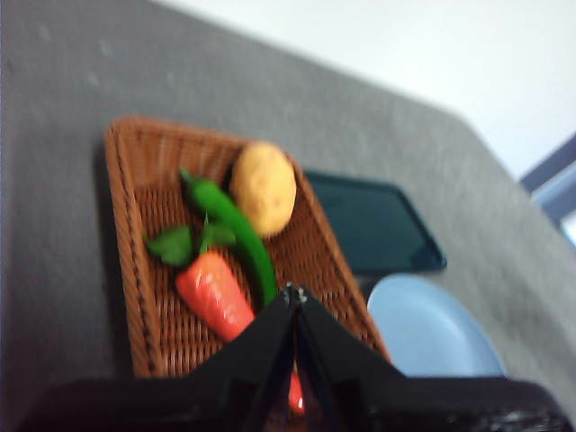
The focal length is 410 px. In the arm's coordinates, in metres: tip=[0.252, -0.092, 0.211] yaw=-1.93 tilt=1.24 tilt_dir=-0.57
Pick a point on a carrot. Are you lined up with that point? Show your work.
Carrot: at (213, 293)
Going straight down, the gripper lands: below the image
Gap right in the image ≈ 0.018 m
Gap up in the image ≈ 0.115 m
Image right, in the arm's axes = (cos(yaw), sin(yaw)) = (cos(-1.93), sin(-1.93)) = (-0.352, -0.936)
Image up, in the arm's axes = (-sin(yaw), cos(yaw)) = (0.936, -0.352)
Move = gap right * image right + gap up * image up = 0.018 * (-0.352, -0.936) + 0.115 * (0.936, -0.352) = (0.101, -0.057) m
Goal = tip + move = (0.252, -0.092) + (0.101, -0.057) = (0.353, -0.149) m
Length of the move = sqrt(0.101^2 + (-0.057)^2) = 0.116 m
Lined up (within 0.02 m)? 0.116 >= 0.02, so no
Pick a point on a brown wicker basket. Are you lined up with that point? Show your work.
Brown wicker basket: at (126, 225)
Going straight down, the gripper lands: below the image
Gap right in the image ≈ -0.056 m
Gap up in the image ≈ 0.135 m
Image right, in the arm's axes = (cos(yaw), sin(yaw)) = (cos(-1.93), sin(-1.93)) = (-0.352, -0.936)
Image up, in the arm's axes = (-sin(yaw), cos(yaw)) = (0.936, -0.352)
Move = gap right * image right + gap up * image up = -0.056 * (-0.352, -0.936) + 0.135 * (0.936, -0.352) = (0.146, 0.005) m
Goal = tip + move = (0.252, -0.092) + (0.146, 0.005) = (0.398, -0.087) m
Length of the move = sqrt(0.146^2 + 0.005^2) = 0.146 m
Lined up (within 0.02 m)? 0.146 >= 0.02, so no
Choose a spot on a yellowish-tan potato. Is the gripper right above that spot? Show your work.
Yellowish-tan potato: at (263, 187)
Going straight down, the gripper lands: below the image
Gap right in the image ≈ 0.039 m
Gap up in the image ≈ 0.223 m
Image right, in the arm's axes = (cos(yaw), sin(yaw)) = (cos(-1.93), sin(-1.93)) = (-0.352, -0.936)
Image up, in the arm's axes = (-sin(yaw), cos(yaw)) = (0.936, -0.352)
Move = gap right * image right + gap up * image up = 0.039 * (-0.352, -0.936) + 0.223 * (0.936, -0.352) = (0.195, -0.115) m
Goal = tip + move = (0.252, -0.092) + (0.195, -0.115) = (0.447, -0.207) m
Length of the move = sqrt(0.195^2 + (-0.115)^2) = 0.226 m
Lined up (within 0.02 m)? 0.226 >= 0.02, so no
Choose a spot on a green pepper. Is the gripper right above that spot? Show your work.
Green pepper: at (235, 231)
Going straight down, the gripper lands: below the image
Gap right in the image ≈ 0.028 m
Gap up in the image ≈ 0.189 m
Image right, in the arm's axes = (cos(yaw), sin(yaw)) = (cos(-1.93), sin(-1.93)) = (-0.352, -0.936)
Image up, in the arm's axes = (-sin(yaw), cos(yaw)) = (0.936, -0.352)
Move = gap right * image right + gap up * image up = 0.028 * (-0.352, -0.936) + 0.189 * (0.936, -0.352) = (0.167, -0.093) m
Goal = tip + move = (0.252, -0.092) + (0.167, -0.093) = (0.419, -0.185) m
Length of the move = sqrt(0.167^2 + (-0.093)^2) = 0.191 m
Lined up (within 0.02 m)? 0.191 >= 0.02, so no
